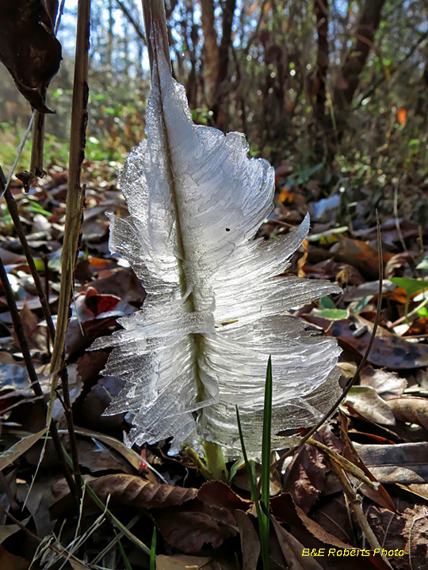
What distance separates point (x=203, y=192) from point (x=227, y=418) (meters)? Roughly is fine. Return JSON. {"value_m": 0.11}
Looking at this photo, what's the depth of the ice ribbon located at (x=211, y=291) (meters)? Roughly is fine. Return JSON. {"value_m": 0.27}
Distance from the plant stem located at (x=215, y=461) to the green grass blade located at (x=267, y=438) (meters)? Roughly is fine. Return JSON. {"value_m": 0.06}
